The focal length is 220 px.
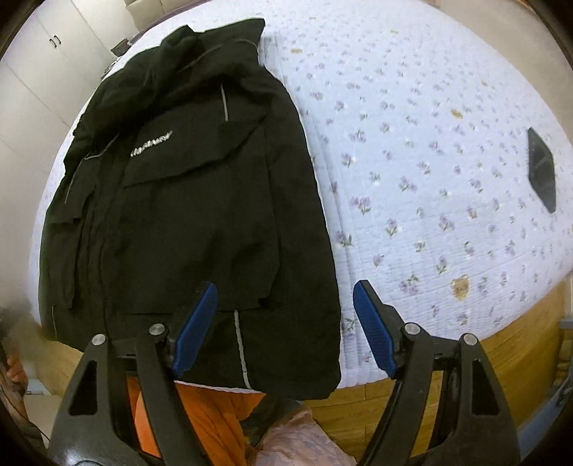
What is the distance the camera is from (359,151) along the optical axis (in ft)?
0.641

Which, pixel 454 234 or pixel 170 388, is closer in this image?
pixel 170 388

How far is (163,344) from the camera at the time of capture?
0.065m

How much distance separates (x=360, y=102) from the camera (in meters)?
0.212

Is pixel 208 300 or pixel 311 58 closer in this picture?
pixel 208 300

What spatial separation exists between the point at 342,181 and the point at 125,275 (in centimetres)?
22.7

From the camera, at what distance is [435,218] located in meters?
0.165

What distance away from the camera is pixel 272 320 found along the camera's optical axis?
0.153 m

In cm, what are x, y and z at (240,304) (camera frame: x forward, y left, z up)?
(15.8, 3.4, -5.4)

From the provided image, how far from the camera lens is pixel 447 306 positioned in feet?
0.469

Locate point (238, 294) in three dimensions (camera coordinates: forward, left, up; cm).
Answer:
(16.0, 3.5, -4.7)

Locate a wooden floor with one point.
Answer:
[501, 362]

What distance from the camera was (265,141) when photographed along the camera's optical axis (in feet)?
0.627

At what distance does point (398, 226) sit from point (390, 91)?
0.179 m

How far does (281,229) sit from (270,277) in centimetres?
3.8

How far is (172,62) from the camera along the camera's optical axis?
0.717 ft

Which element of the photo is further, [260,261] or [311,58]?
[311,58]
